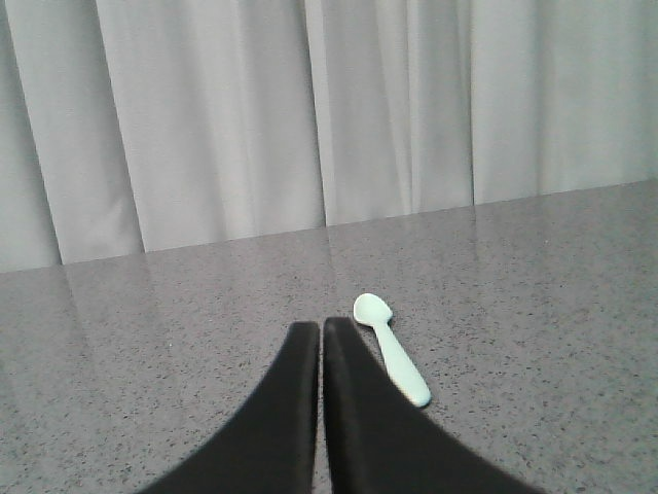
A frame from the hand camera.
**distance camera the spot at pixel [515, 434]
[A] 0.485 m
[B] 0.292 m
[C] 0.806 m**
B

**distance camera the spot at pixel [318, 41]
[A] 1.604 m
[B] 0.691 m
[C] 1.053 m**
B

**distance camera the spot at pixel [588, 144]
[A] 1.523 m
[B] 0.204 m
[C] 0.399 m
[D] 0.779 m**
D

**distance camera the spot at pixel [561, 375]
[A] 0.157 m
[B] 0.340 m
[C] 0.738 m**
B

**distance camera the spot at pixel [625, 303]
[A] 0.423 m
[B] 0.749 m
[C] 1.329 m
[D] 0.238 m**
A

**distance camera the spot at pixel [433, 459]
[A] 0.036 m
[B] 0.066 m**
B

